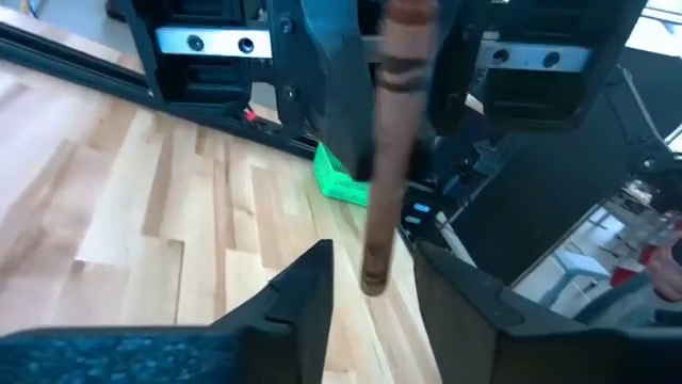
(1) Depth estimate for the point at (x=517, y=187), please. [metres] Number only.
Solution: 2.54
(2) Depth estimate for the point at (x=492, y=222), please. [metres] Number only.
Solution: 2.65
(3) What is the Euclidean distance between the point at (x=469, y=68) and the point at (x=539, y=223) (metres)? Number only.
Solution: 2.50
(4) Which one's nearer, the point at (x=391, y=65) or the point at (x=539, y=223)?
Solution: point at (x=391, y=65)
(5) Work out how far the point at (x=534, y=213) is from the camera's viewpoint. [metres] Number only.
Solution: 2.34
(6) is the point at (x=520, y=220) nearer to camera compared to the point at (x=469, y=68)
Solution: no
